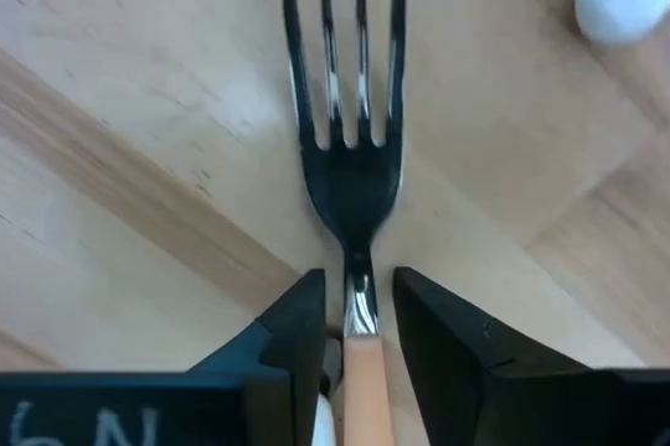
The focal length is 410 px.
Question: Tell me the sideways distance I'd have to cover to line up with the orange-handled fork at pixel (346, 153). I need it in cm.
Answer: left: 0.7 centimetres

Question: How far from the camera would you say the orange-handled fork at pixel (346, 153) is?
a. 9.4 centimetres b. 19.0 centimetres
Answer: a

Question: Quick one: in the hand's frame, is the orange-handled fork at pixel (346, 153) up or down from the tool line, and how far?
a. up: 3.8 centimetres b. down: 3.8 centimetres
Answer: a

